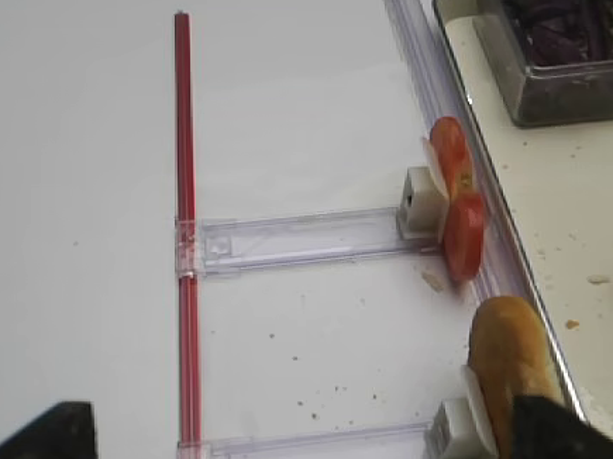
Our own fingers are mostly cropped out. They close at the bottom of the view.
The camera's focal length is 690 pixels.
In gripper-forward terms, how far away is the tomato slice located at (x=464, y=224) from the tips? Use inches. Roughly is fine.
9 inches.
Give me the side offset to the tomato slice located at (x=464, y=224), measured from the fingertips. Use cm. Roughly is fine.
Right: 9 centimeters.
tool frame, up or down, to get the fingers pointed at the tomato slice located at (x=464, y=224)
Down.
